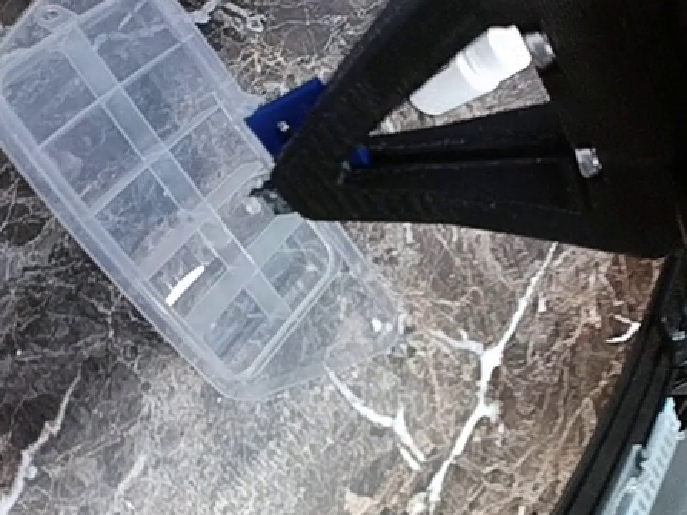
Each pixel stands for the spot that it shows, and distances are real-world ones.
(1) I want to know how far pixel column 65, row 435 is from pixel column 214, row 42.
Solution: Close to 16 centimetres.
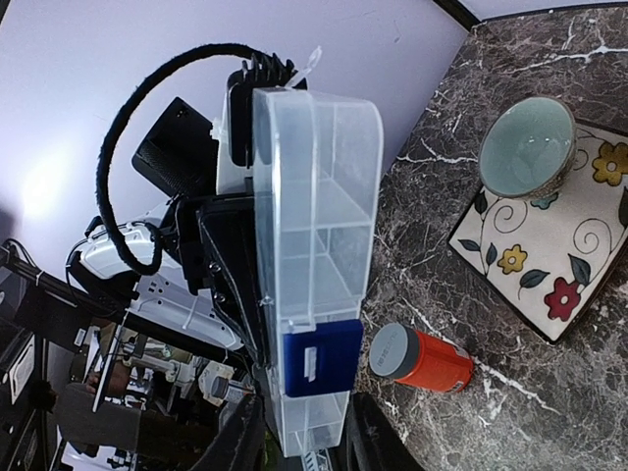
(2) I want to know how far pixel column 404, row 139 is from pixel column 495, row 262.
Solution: Close to 43 centimetres.
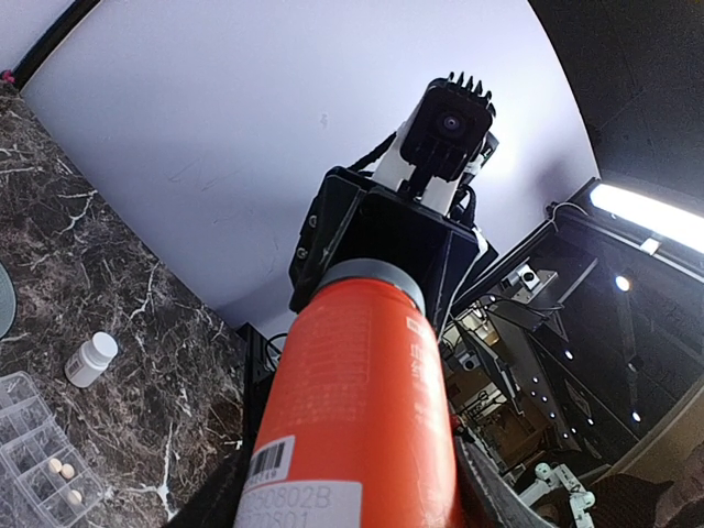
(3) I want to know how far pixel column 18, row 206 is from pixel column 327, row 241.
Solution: Close to 45 centimetres.
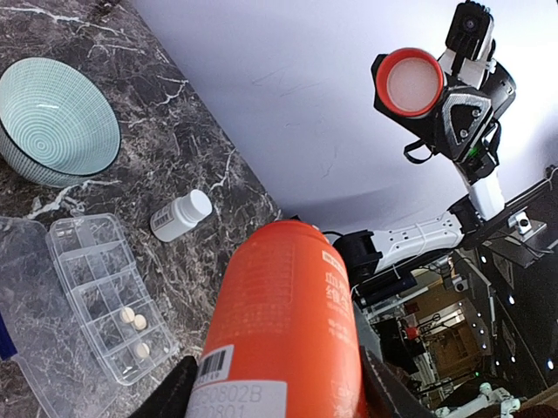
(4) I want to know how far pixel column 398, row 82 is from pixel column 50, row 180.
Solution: Close to 25 centimetres.
